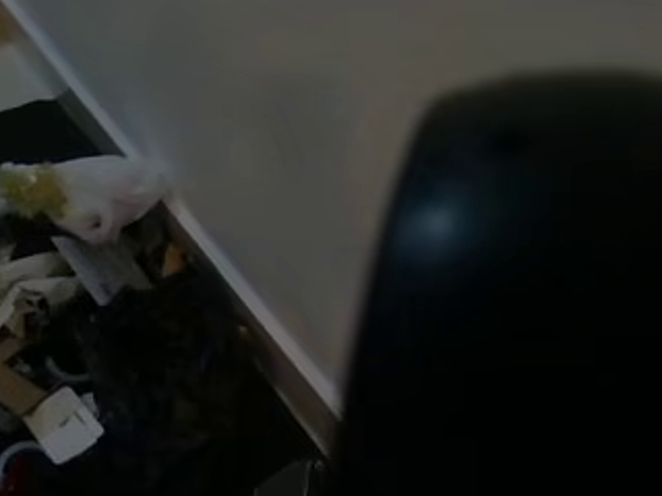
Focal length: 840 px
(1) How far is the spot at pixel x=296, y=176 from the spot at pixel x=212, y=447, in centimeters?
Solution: 30.9 cm
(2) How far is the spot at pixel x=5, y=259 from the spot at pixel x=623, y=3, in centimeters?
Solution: 81.9 cm
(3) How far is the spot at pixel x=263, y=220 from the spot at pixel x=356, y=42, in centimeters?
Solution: 30.5 cm
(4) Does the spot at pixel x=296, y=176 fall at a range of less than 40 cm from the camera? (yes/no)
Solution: No
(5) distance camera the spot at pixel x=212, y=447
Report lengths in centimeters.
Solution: 82.5 cm
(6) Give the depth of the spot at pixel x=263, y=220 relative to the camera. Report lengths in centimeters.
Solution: 79.5 cm
